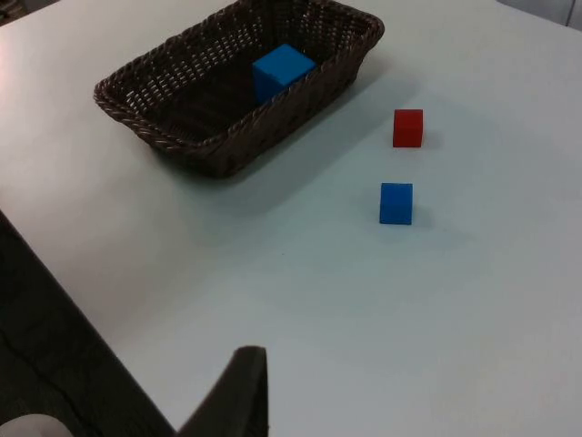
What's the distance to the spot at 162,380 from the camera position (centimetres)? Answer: 42.6 centimetres
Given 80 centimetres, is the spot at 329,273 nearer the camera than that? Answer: yes
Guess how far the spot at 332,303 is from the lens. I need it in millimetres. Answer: 460 millimetres
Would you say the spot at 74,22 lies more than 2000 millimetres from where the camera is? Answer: no
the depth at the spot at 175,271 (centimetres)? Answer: 49.5 centimetres
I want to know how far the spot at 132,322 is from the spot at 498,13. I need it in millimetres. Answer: 618 millimetres
